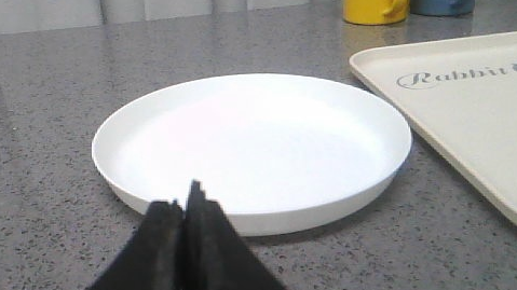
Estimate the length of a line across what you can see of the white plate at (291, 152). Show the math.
Real size ≈ 17.3 cm
Edge pixels: (92, 155), (406, 155)
Size in the image = 406 − 92 = 314 px
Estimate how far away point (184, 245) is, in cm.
10.9
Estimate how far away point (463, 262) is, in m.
0.23
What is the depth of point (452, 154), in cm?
28.8
